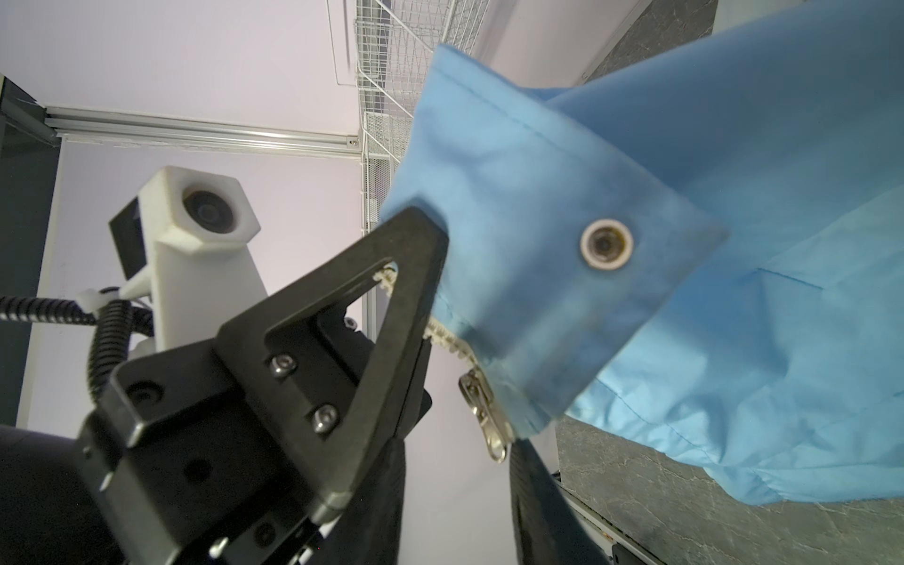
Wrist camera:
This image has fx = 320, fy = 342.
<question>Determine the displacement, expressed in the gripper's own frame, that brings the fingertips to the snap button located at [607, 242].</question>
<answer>right by 3.7 centimetres, up by 5.9 centimetres, forward by 0.9 centimetres</answer>
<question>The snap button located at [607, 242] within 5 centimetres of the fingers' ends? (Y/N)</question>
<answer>N</answer>
